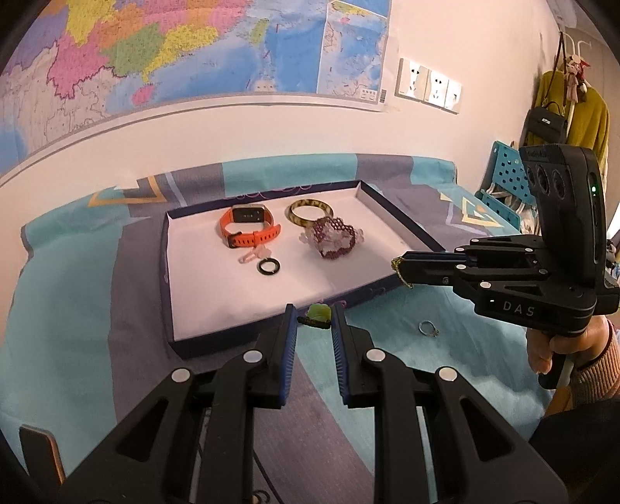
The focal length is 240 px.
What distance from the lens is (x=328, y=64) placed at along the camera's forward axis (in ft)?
1.012

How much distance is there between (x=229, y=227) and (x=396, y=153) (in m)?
0.409

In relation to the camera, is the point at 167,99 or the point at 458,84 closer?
the point at 167,99

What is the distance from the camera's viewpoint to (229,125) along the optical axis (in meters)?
0.316

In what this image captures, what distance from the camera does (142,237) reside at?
25.3cm

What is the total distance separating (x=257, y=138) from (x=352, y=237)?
0.740 ft

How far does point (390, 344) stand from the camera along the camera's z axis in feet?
0.633

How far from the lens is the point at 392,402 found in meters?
0.056

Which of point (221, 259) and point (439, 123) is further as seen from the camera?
point (439, 123)

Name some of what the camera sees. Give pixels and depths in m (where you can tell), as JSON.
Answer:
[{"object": "silver ring", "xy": [428, 329]}, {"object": "shallow white-lined box", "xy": [193, 310], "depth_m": 0.193}, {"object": "green pendant", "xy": [319, 312], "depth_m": 0.130}, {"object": "yellow-brown bangle", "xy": [310, 213]}, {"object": "blue perforated crate", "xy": [504, 175], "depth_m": 0.653}, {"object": "gold chain", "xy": [396, 263]}]

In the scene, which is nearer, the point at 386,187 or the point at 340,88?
the point at 340,88

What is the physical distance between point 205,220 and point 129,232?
0.118m

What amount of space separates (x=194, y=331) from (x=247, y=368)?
13.5 cm

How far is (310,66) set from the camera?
301 mm

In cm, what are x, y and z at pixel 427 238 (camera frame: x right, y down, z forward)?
(14.5, -1.4, 27.7)

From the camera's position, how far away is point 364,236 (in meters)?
0.306

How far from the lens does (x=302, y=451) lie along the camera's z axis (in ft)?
0.391

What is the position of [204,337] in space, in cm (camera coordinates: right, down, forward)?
(-7.6, 6.1, 14.8)
